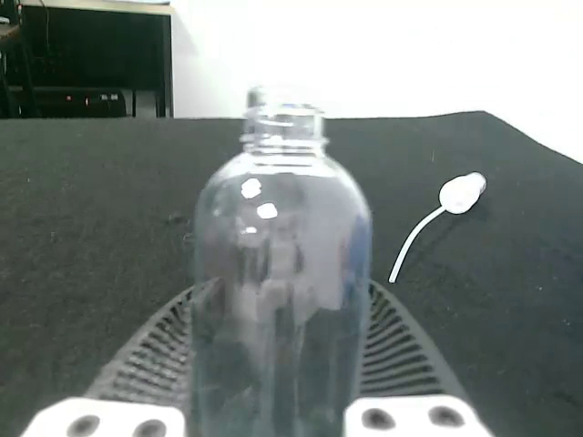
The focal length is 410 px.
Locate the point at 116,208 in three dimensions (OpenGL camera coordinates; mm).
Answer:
(-99, 4, -241)

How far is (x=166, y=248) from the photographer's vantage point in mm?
215

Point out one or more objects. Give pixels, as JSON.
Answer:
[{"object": "uncapped bottle", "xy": [278, 274]}]

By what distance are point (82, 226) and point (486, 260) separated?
0.223m

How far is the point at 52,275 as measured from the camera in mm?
194

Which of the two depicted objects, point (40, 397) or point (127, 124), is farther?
point (127, 124)

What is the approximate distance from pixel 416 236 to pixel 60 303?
0.189 m

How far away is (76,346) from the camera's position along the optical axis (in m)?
0.164

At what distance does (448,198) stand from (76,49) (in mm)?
1368

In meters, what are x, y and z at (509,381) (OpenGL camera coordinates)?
(0.090, -0.067, -0.167)

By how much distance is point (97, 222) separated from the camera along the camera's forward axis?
22.9 cm

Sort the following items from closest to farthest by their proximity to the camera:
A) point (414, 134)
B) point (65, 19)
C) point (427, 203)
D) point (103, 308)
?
point (103, 308) → point (427, 203) → point (414, 134) → point (65, 19)

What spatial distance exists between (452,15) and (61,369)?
676mm

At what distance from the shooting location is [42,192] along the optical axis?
0.250 metres

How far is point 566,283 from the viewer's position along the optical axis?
0.221m

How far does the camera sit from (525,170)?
332 mm

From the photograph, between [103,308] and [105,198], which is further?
[105,198]

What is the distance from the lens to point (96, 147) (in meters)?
0.300
